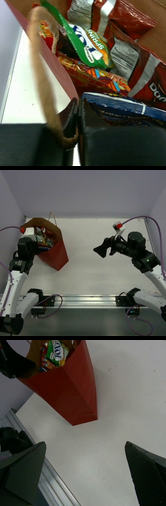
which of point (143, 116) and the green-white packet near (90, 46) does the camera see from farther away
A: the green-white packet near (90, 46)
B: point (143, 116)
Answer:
A
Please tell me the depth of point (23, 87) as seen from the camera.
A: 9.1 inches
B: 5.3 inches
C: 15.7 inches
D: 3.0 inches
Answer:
C
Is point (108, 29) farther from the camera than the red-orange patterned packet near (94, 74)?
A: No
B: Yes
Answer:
B
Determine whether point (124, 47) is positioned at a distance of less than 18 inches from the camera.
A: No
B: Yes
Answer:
B
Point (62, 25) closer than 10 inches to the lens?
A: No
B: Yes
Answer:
B
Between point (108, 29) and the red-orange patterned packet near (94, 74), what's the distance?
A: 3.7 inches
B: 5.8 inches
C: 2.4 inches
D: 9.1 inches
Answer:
A
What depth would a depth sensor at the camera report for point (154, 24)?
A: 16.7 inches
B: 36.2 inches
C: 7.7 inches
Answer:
C
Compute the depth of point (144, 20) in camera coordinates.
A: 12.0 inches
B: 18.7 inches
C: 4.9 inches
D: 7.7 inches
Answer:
D
